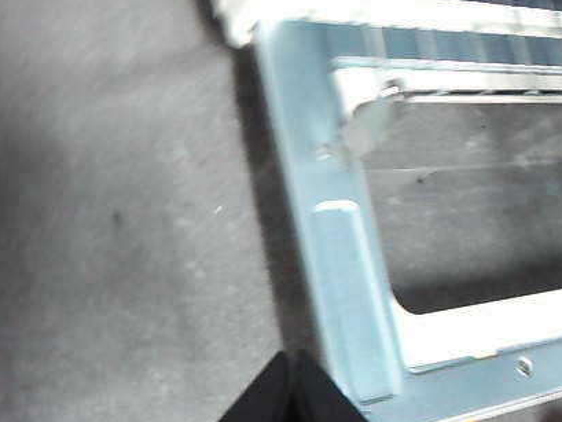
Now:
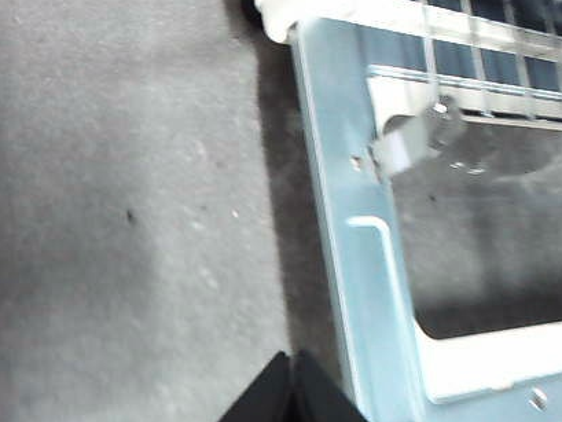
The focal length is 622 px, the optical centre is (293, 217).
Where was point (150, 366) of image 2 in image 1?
[141, 353]
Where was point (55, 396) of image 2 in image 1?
[53, 384]
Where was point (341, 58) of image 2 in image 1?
[304, 52]
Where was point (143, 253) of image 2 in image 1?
[130, 250]
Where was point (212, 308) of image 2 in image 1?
[199, 297]
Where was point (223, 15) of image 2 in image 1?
[198, 24]
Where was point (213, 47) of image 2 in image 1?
[190, 54]
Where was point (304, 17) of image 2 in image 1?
[264, 17]
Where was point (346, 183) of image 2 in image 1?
[314, 170]
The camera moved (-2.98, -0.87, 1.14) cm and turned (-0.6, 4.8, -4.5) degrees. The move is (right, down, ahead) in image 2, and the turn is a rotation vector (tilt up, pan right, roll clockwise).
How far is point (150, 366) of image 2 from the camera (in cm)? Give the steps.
Match in image 1: (141, 353)
Lens distortion: small
With the camera's turn undone = (141, 353) rotated by (0.6, -4.8, 4.5) degrees = (75, 335)
Disparity in x = 75 - 150 = -75 px
Pixels from centre = 75 - 293 = -218 px
Depth = (focal length · move right - pixels from centre · move ahead) / disparity = (622 · (-2.98) - (-218) · 1.14) / (-75) = (-1853.56 - (-248.52)) / (-75) = -1605.04 / (-75) = 21.4 cm
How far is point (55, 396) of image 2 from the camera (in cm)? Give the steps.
Match in image 1: (53, 384)
Lens distortion: small
With the camera's turn undone = (53, 384) rotated by (0.6, -4.8, 4.5) degrees = (-21, 361)
Disparity in x = -21 - 55 = -76 px
Pixels from centre = -21 - 293 = -314 px
Depth = (focal length · move right - pixels from centre · move ahead) / disparity = (622 · (-2.98) - (-314) · 1.14) / (-76) = (-1853.56 - (-357.96)) / (-76) = -1495.6 / (-76) = 19.7 cm
